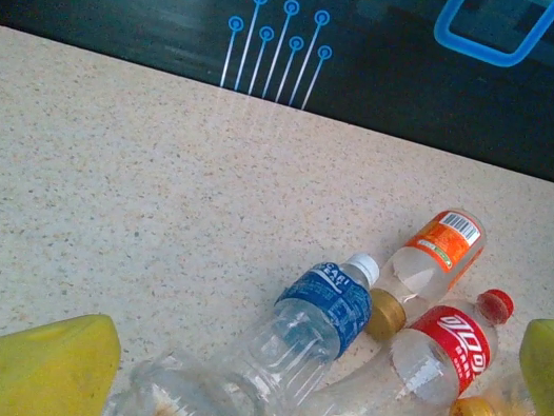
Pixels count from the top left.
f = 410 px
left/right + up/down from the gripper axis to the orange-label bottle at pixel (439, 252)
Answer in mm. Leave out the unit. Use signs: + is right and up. [108, -144]
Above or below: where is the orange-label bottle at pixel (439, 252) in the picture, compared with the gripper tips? above
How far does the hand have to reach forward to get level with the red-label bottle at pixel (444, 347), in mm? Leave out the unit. 146
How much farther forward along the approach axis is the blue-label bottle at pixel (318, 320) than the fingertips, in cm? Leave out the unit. 13.8
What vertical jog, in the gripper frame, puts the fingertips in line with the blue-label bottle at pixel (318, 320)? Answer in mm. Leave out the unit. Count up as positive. -133
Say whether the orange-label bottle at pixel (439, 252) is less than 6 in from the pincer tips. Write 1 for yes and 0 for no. 0
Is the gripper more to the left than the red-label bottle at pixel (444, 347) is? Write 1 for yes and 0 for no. 1
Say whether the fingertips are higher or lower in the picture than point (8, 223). lower
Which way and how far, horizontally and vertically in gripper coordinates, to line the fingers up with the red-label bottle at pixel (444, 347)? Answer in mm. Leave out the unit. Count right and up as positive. [92, -165]
